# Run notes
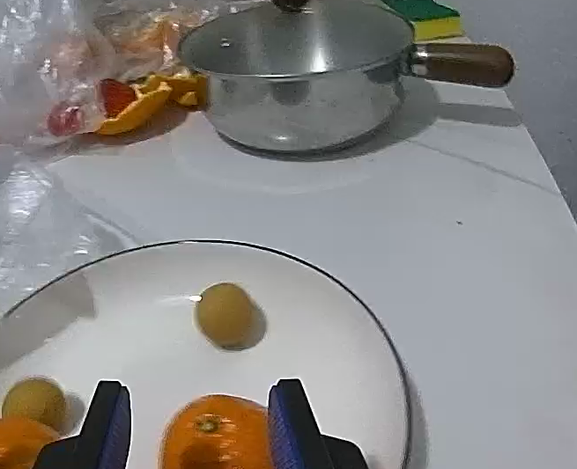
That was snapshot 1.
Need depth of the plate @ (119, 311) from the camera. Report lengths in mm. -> approximately 243 mm
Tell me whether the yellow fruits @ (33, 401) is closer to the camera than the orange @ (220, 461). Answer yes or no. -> no
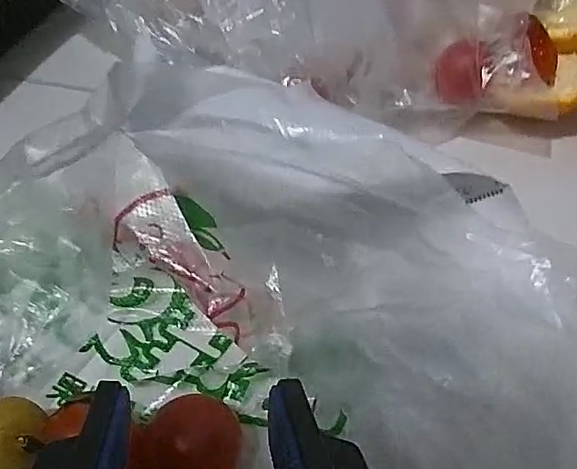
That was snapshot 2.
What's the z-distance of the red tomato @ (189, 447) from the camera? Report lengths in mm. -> approximately 126 mm
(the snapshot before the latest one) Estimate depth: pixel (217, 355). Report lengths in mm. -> approximately 227 mm
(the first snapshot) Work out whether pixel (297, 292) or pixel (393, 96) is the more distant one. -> pixel (393, 96)
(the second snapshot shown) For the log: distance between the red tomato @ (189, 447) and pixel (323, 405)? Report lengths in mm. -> approximately 43 mm
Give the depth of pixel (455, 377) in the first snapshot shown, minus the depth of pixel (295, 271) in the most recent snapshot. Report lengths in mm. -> 73 mm
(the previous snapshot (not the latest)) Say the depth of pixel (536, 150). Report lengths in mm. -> approximately 350 mm
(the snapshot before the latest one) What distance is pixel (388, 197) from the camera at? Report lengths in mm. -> approximately 319 mm
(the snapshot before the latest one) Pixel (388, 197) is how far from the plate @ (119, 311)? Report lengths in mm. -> approximately 168 mm
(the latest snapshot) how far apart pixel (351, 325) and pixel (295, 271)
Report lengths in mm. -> approximately 22 mm
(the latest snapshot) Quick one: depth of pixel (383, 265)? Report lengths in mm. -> approximately 151 mm
